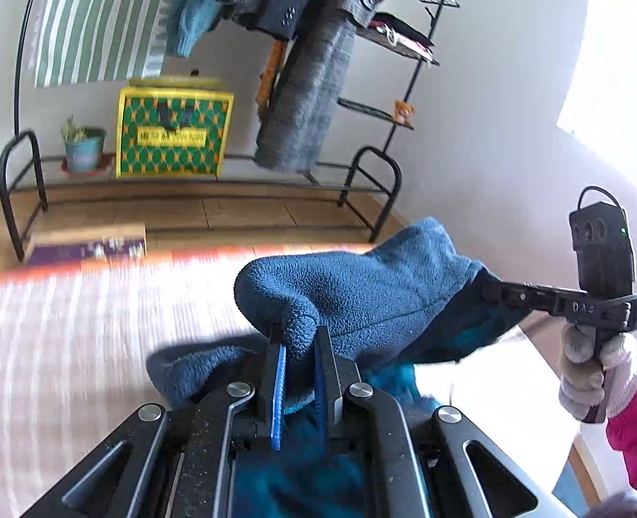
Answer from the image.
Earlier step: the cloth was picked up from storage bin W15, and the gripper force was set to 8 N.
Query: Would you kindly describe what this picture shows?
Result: A black gripper holds up a blue cloth over a light surface, with a gloved hand working a second gripper on the right and a clothes rack in the background.
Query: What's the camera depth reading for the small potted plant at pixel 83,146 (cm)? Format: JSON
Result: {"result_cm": 58.7}
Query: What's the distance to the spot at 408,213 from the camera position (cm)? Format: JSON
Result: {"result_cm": 156.3}
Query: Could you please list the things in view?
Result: In view are a blue cloth, black grippers, a gloved hand, a clothes rack with hanging clothes, a potted plant, and a yellow and green box.
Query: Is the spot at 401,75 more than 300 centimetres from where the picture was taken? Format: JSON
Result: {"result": false}
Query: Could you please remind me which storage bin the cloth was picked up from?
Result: Storage bin W15
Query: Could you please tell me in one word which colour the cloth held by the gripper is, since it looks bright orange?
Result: Blue
